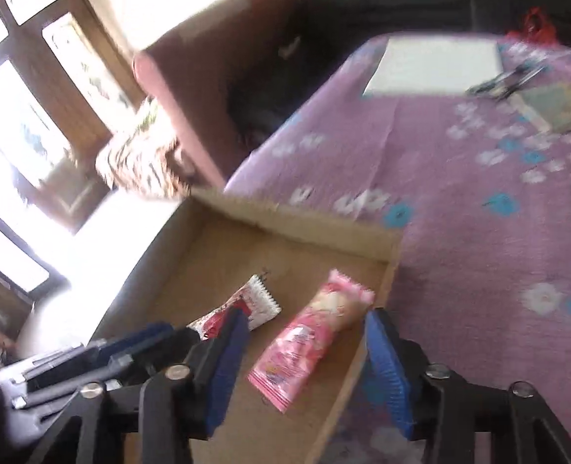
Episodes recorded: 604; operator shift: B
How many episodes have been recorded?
604 episodes

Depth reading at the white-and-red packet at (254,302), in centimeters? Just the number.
21.8

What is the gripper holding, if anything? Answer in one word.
Nothing

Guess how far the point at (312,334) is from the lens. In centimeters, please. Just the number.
17.9

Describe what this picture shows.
A black gripper is over an open cardboard box with two small red and white packets inside, beside a purple cloth with a floral pattern.

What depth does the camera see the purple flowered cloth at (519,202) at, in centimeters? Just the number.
19.0

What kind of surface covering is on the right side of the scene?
A purple flowered cloth

